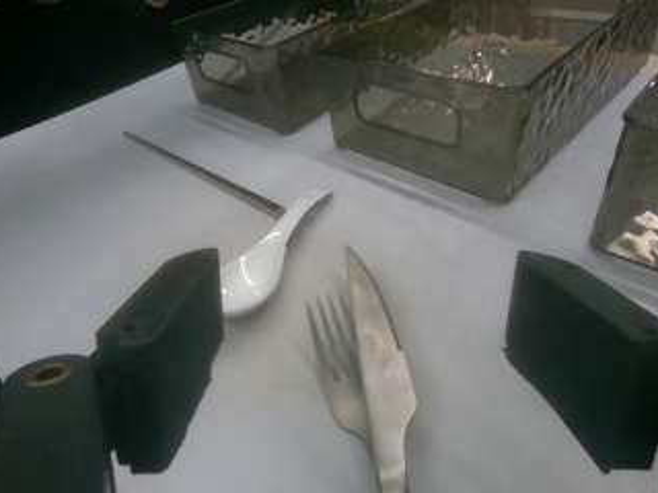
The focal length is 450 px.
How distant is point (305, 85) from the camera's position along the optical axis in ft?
1.229

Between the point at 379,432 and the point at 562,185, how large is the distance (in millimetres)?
208

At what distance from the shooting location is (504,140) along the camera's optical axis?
0.828 ft

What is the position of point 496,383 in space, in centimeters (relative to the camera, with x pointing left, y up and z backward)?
(-7.3, -6.0, -19.6)

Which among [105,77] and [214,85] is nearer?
[214,85]

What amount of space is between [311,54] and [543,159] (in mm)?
198

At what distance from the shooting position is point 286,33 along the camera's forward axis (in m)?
0.517

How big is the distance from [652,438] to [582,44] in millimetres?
265

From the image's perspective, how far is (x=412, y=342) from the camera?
217 mm

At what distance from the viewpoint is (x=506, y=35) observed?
46.5cm

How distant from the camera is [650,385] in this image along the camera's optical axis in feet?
0.222

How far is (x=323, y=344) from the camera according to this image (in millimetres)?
223

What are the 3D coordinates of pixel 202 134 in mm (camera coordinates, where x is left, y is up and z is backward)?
(117, 104, -413)

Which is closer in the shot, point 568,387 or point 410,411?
point 568,387

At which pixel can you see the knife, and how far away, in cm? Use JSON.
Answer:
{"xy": [381, 370], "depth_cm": 18.9}

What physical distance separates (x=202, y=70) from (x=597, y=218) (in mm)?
359

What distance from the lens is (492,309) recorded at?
225 mm

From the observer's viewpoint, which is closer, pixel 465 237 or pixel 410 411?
pixel 410 411
